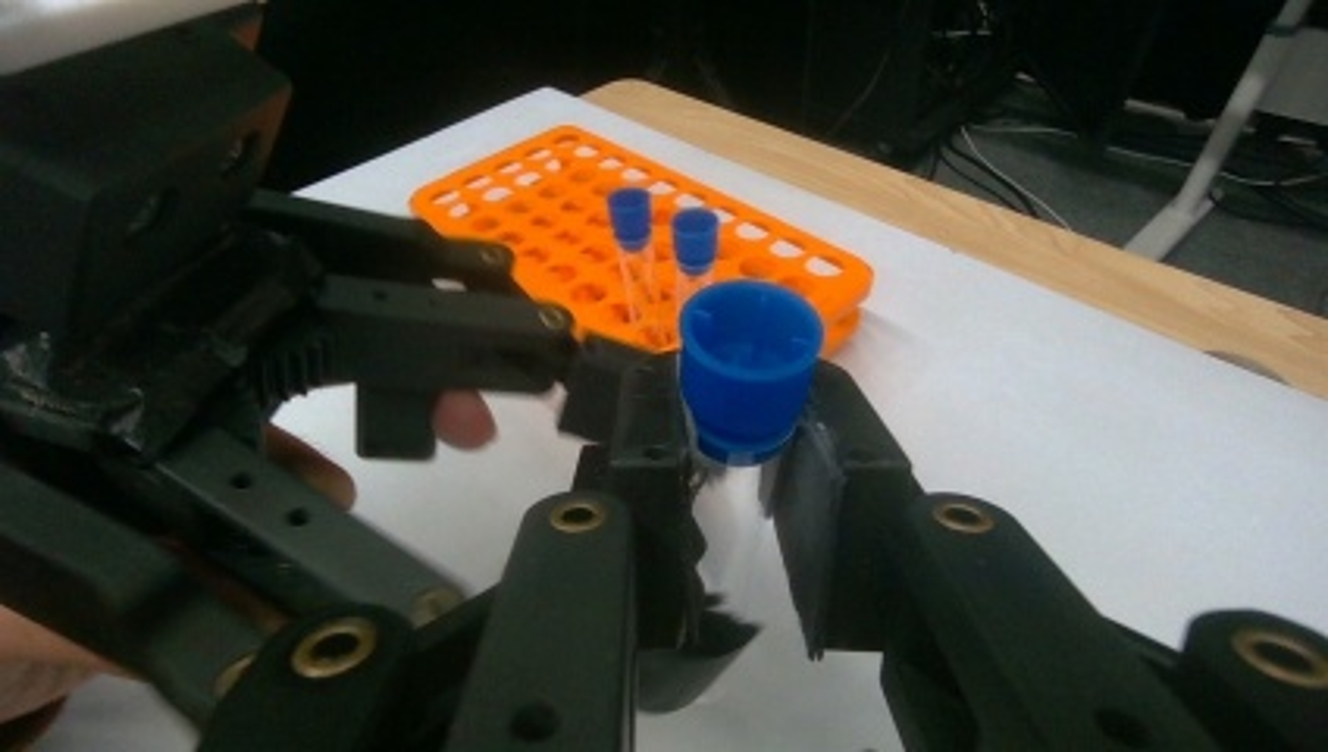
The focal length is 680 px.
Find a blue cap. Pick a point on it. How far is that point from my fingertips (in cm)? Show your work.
Where the fingertips would meet: pixel (716, 414), depth ≈ 11.2 cm
Blue cap: pixel (753, 333), depth ≈ 7.1 cm
Forward = object depth - fingertip depth = 7.1 - 11.2 = -4.1 cm
Right of the fingertips ≈ 0.1 cm
Down from the fingertips ≈ -1.1 cm
Straight-line distance = √(forward² + right² + down²) = √((-4.1)² + 0.1² + (-1.1)²) = 4.2 cm
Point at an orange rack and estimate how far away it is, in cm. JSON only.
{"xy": [524, 198], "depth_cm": 38.4}
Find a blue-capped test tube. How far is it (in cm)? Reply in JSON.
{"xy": [627, 198], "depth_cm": 24.9}
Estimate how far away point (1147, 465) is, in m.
0.287
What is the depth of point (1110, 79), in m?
1.391
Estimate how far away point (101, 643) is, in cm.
8.1
